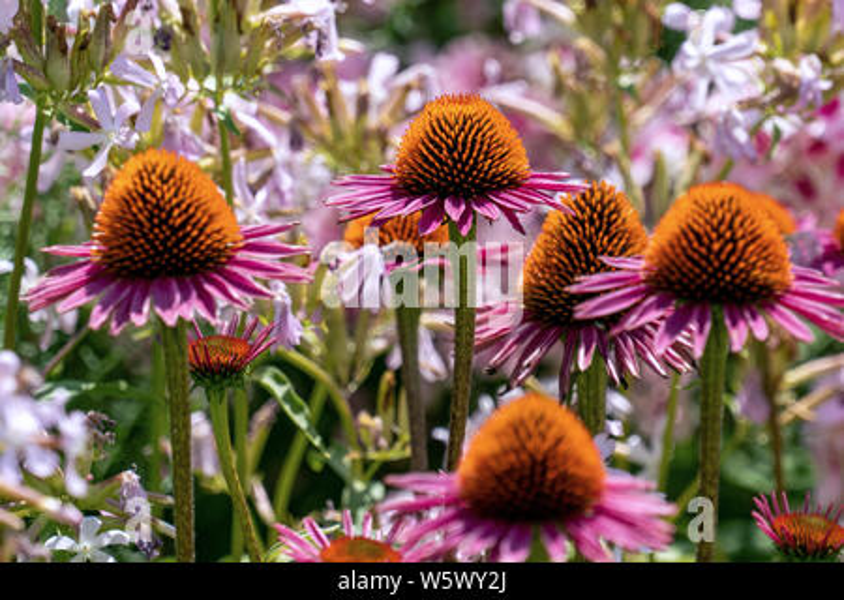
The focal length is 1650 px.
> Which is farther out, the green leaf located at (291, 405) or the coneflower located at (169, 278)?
green leaf
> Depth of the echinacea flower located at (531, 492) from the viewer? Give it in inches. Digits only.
15.0
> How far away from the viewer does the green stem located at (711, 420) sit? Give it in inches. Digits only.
16.5
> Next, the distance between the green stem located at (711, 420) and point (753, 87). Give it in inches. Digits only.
8.6
